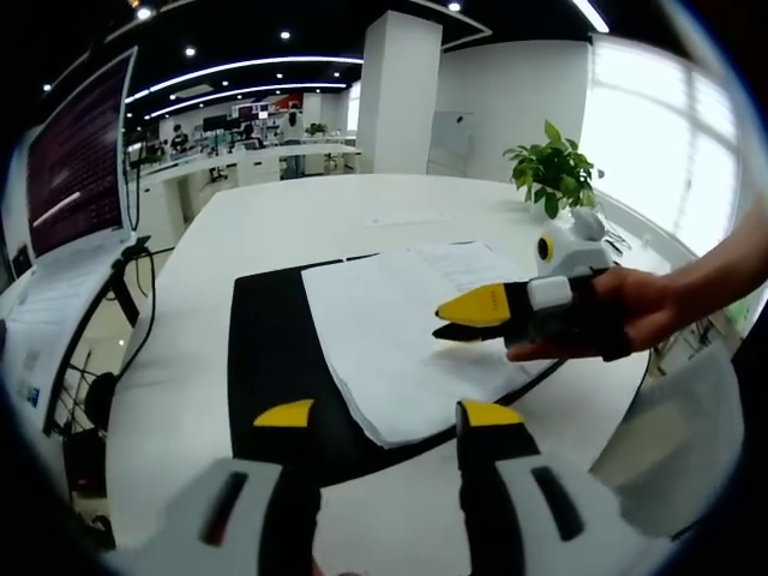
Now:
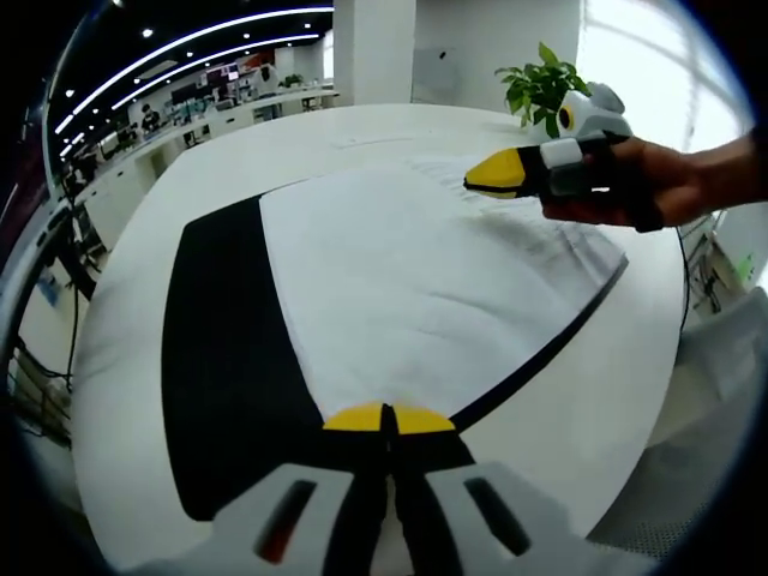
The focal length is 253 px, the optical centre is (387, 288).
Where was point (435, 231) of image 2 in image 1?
[434, 318]
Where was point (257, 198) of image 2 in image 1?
[299, 270]
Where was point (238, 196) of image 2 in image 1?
[281, 263]
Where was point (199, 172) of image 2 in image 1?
[238, 225]
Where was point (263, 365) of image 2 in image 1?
[314, 399]
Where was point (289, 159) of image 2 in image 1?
[322, 233]
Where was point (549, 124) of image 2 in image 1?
[547, 203]
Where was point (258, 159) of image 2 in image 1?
[294, 226]
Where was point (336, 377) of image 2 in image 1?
[364, 410]
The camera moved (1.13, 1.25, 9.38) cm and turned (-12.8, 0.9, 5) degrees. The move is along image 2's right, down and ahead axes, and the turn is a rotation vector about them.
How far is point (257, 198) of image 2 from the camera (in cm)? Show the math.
In image 1: (299, 270)
Lens distortion: too large to triangulate
Depth ≈ 27.1 cm
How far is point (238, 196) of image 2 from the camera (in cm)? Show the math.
In image 1: (281, 263)
Lens distortion: too large to triangulate
Depth ≈ 28.2 cm
